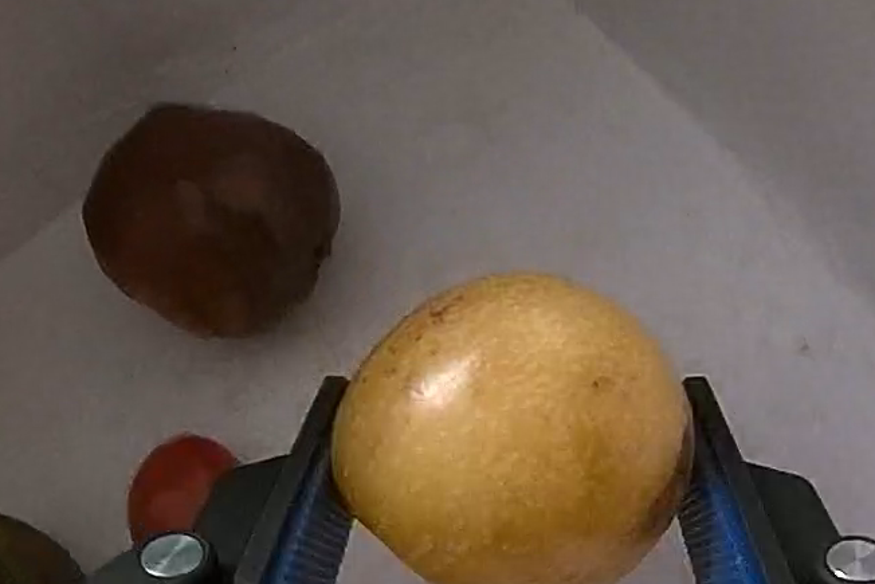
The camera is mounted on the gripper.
Operator: Scanning the image from right to left, is the yellow fruit at [510, 442] passed before the dark brown fruit at [212, 220]?
Robot: yes
Operator: Is a small leftward camera yaw a good way to centre the dark brown fruit at [212, 220]?
Robot: yes
Operator: Is it wrong to say that the small red fruit at [183, 482] sits right of the yellow fruit at [510, 442] from the camera's point of view?
Robot: yes
Operator: Which of the yellow fruit at [510, 442] or the small red fruit at [183, 482] would a ball rolled straight from the camera at constant speed take longer to hit, if aimed at each in turn?
Robot: the small red fruit
Operator: Counting pixel rows from the top of the image, which of the dark brown fruit at [212, 220] or the small red fruit at [183, 482] has the higher row index?
Robot: the small red fruit
